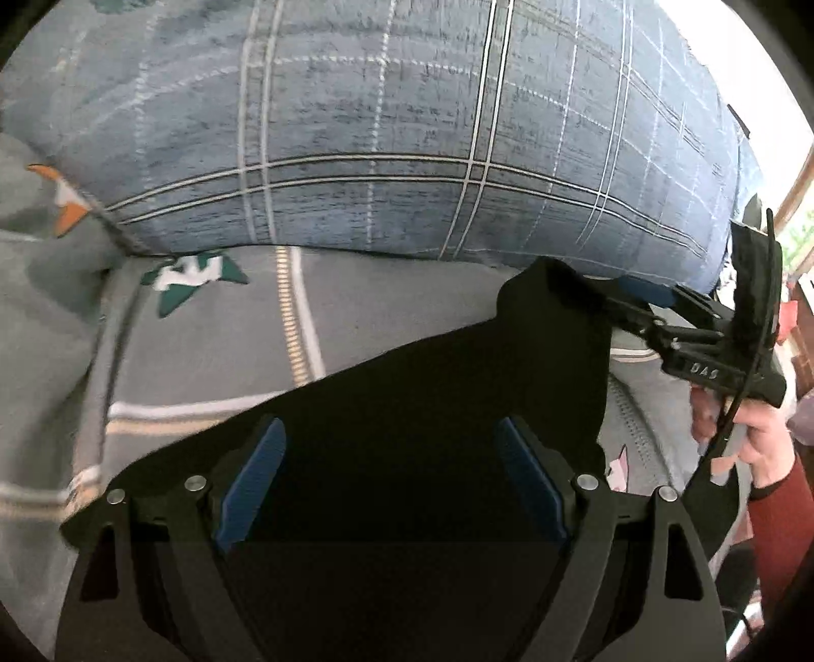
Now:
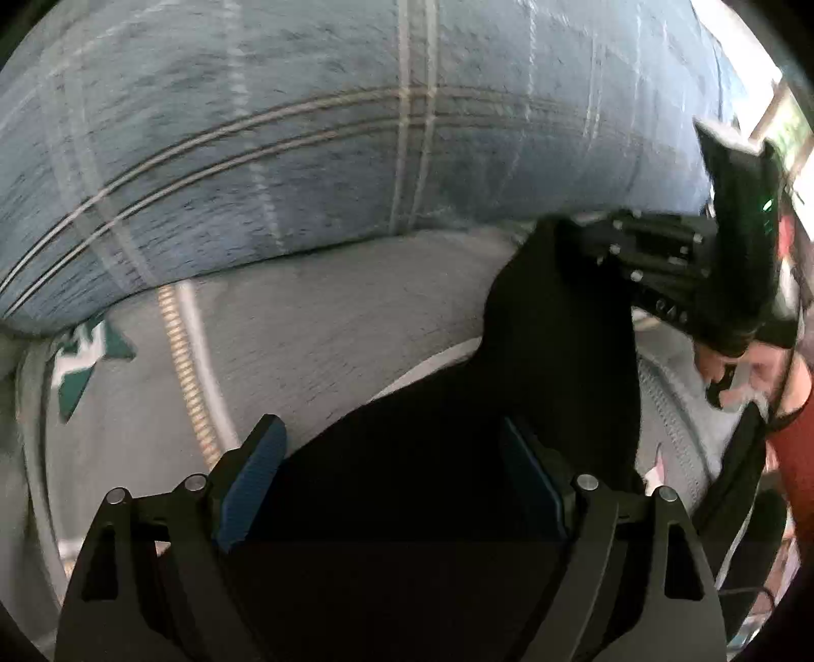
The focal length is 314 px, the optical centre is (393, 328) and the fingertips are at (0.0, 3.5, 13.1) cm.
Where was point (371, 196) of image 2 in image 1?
[435, 227]
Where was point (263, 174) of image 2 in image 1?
[373, 192]
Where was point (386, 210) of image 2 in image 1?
[442, 239]
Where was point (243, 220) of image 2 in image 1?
[351, 218]
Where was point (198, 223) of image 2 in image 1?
[322, 210]
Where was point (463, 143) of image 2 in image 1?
[502, 203]
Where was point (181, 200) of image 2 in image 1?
[317, 190]
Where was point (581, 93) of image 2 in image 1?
[594, 177]
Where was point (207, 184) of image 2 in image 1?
[338, 186]
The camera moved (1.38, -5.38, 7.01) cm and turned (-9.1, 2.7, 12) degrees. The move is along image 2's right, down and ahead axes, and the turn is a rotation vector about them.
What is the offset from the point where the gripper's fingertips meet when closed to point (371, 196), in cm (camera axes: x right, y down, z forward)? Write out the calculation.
In image 1: (435, 227)
Lens distortion: small
With the camera's turn undone = (435, 227) rotated by (9.1, -2.7, -12) degrees = (394, 164)
Parallax in y = 164 - 196 = -32 px
Pixels from centre = 164 - 328 = -164 px
Depth = (focal length × move down - pixels from centre × move ahead) / parallax = (314 × (-5.38) - (-164) × 7.01) / (-32) = (-1689.32 - (-1149.64)) / (-32) = -539.68 / (-32) = 16.9 cm
Right of the camera ≈ -1.3 cm
Down from the camera ≈ -7.6 cm
From the fingertips = (right, down, depth) - fingertips = (-1.3, -7.6, 16.9) - (0.0, 3.5, 13.1) = (-1.3, -11.1, 3.8) cm
Is that point where the fingertips would close? no
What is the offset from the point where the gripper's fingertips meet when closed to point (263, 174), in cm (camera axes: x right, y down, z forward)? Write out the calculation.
In image 1: (373, 192)
Lens distortion: too large to triangulate
Depth ≈ 12.7 cm
Right of the camera ≈ -6.2 cm
Down from the camera ≈ -7.3 cm
From the fingertips = (right, down, depth) - fingertips = (-6.2, -7.3, 12.7) - (0.0, 3.5, 13.1) = (-6.2, -10.8, -0.4) cm
Is that point where the fingertips would close? no
